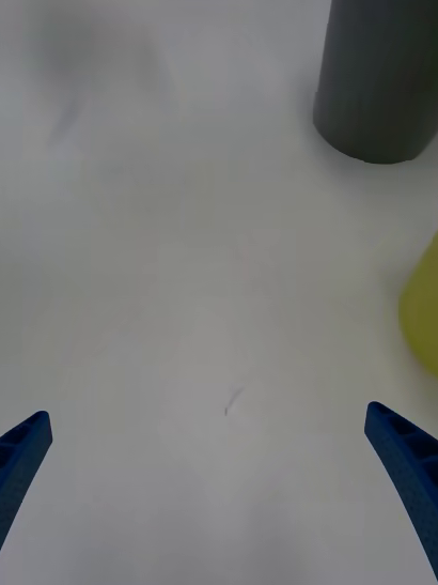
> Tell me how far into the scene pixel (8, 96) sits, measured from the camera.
Estimated at 54.4 centimeters.
